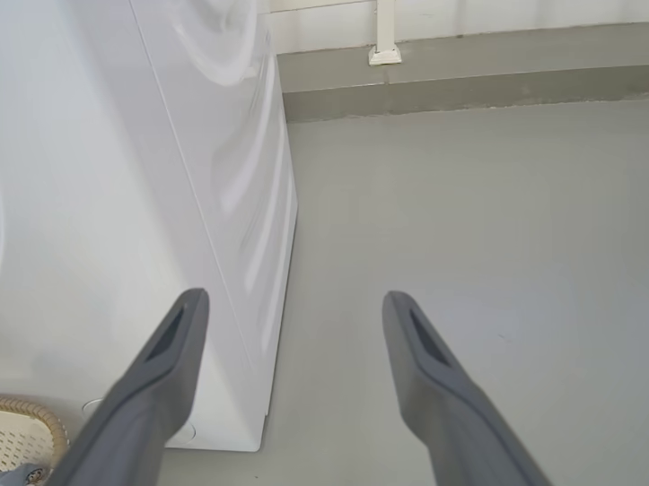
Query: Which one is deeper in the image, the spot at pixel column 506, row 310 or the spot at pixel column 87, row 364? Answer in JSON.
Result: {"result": "spot at pixel column 506, row 310"}
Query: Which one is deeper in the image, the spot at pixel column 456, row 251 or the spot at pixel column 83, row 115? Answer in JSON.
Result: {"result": "spot at pixel column 456, row 251"}
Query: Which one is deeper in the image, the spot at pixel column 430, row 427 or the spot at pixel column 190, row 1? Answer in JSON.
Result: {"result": "spot at pixel column 190, row 1"}
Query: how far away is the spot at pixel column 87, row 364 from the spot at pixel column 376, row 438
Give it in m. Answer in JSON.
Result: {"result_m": 0.257}
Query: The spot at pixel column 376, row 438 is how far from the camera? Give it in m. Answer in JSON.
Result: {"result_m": 0.409}
